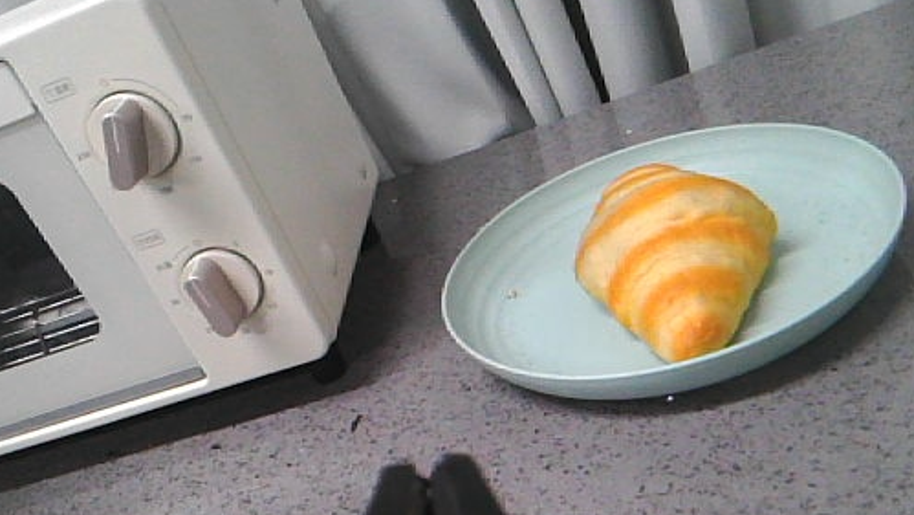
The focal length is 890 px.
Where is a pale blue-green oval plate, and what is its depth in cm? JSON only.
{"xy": [519, 310], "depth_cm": 43.0}
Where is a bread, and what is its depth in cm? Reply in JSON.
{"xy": [676, 242], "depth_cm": 35.3}
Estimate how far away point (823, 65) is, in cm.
54.1
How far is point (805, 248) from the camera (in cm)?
38.1
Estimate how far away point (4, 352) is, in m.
0.448
